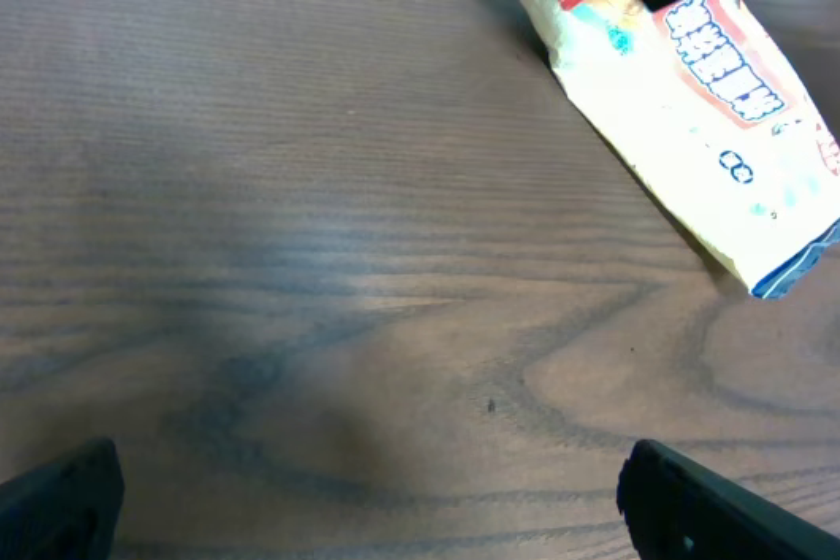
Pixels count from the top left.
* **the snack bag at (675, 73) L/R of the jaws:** Right
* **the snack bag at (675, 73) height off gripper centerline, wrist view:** Up: 0.055 m
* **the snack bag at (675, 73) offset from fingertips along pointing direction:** 0.211 m
